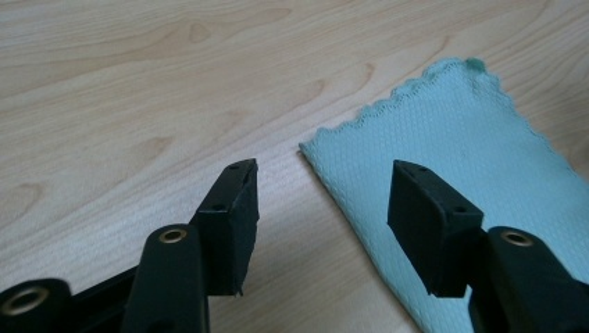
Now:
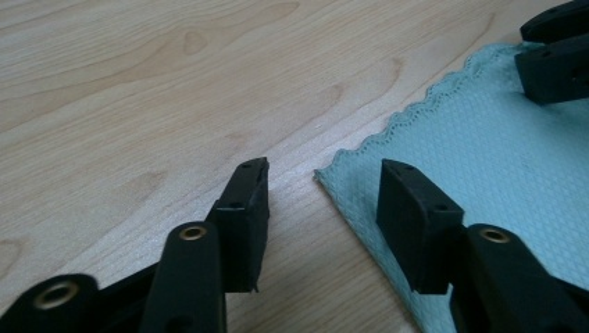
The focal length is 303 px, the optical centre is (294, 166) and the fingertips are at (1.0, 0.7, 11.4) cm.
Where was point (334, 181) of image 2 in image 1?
[316, 153]
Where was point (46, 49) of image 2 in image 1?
[61, 24]
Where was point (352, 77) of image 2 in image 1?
[332, 74]
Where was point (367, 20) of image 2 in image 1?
[347, 30]
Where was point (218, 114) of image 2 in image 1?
[219, 94]
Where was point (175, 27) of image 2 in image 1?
[182, 18]
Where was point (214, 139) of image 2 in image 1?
[215, 114]
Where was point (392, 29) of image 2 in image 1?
[367, 40]
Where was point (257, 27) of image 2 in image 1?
[255, 25]
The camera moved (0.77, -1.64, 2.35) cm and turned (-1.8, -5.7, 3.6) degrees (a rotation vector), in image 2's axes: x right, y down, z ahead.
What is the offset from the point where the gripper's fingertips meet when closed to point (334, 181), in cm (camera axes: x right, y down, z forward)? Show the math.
In image 1: (316, 153)
Lens distortion: small
Corrected for the turn = (316, 153) rotated by (1.8, 5.7, -3.6) degrees = (346, 141)
Disparity in y = 141 − 181 = -40 px
Pixels from centre = 141 − 166 = -25 px
Depth = (focal length × move down − pixels from centre × move ahead) ÷ disparity = (303 × (-1.64) − (-25) × 2.35) ÷ (-40) = (-496.92 − (-58.75)) ÷ (-40) = -438.17 ÷ (-40) = 11.0 cm
Right of the camera = (x − centre x) × depth ÷ focal length = (334 − 294) × 11.0 ÷ 303 = 1.5 cm
Down from the camera = (y − centre y) × depth ÷ focal length = (181 − 166) × 11.0 ÷ 303 = 0.5 cm
From the fingertips = (right, down, depth) − fingertips = (1.5, 0.5, 11.0) − (1.0, 0.7, 11.4) = (0.5, -0.2, -0.4) cm
Between the fingers? yes
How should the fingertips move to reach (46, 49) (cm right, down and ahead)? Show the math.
In image 1: (61, 24)
Lens distortion: small
Corrected for the turn = (61, 24) rotated by (1.8, 5.7, -3.6) degrees = (95, 36)
Disparity in x = 95 − 46 = 49 px
Pixels from centre = 95 − 294 = -199 px
Depth = (focal length × move right − pixels from centre × move ahead) ÷ disparity = (303 × 0.77 − (-199) × 2.35) ÷ 49 = (233.31 − (-467.65)) ÷ 49 = 700.96 ÷ 49 = 14.3 cm
Right of the camera ≈ -11.9 cm
Down from the camera ≈ -5.6 cm
From the fingertips = (right, down, depth) − fingertips = (-11.9, -5.6, 14.3) − (1.0, 0.7, 11.4) = (-12.9, -6.3, 2.9) cm
Between the fingers? no
